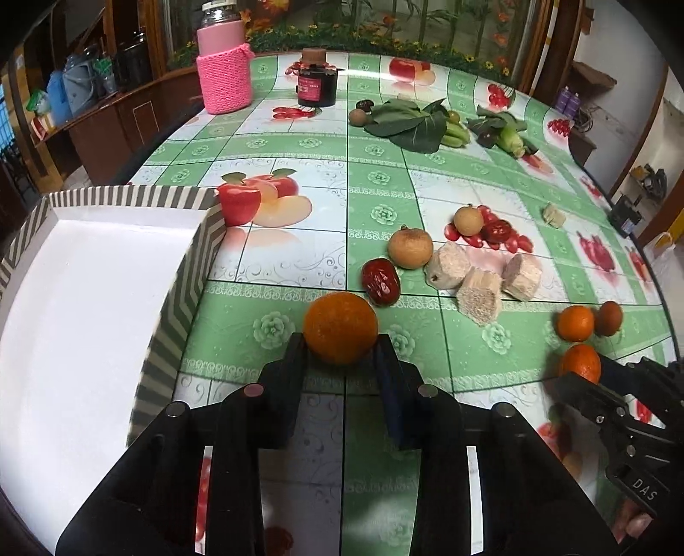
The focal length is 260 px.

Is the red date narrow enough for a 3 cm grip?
yep
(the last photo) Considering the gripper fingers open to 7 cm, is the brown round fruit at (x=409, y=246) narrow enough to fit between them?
yep
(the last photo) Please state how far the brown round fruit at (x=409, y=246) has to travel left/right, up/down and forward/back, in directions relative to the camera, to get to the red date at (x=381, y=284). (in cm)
1.9 cm to the left, 2.2 cm down, 0.8 cm back
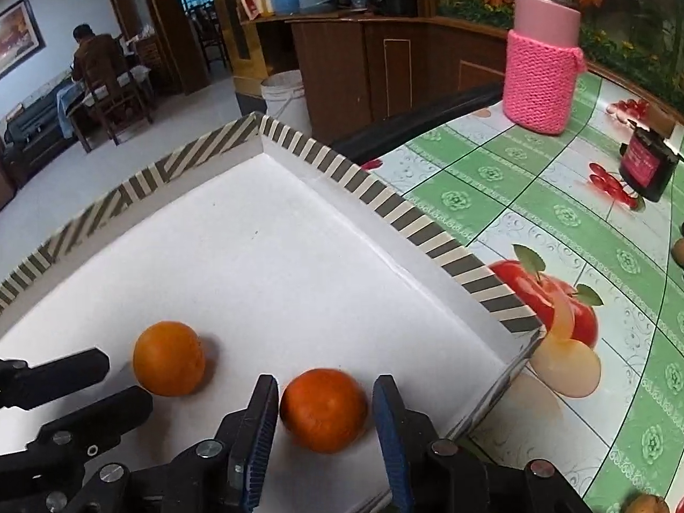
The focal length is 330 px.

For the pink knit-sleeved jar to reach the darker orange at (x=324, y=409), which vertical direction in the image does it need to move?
down
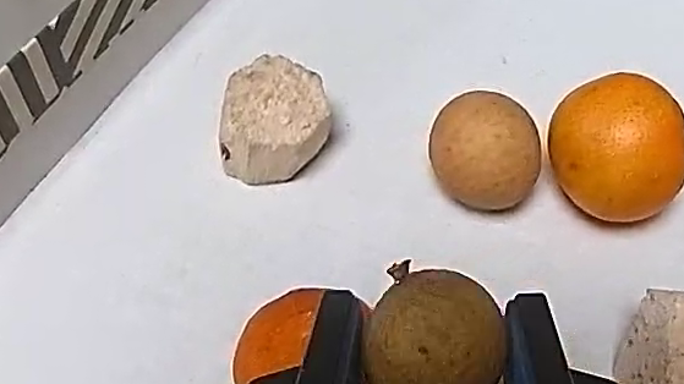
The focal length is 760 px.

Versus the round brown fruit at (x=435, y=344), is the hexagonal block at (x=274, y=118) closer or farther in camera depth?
farther
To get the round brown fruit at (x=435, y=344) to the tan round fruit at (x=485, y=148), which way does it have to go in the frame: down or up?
up
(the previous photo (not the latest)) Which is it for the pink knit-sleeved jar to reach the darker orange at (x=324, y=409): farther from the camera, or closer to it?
closer
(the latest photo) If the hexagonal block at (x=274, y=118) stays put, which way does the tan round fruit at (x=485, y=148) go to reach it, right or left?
left
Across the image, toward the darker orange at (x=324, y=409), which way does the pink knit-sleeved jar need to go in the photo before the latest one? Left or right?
left
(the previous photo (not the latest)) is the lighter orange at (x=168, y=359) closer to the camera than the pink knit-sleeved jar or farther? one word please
closer
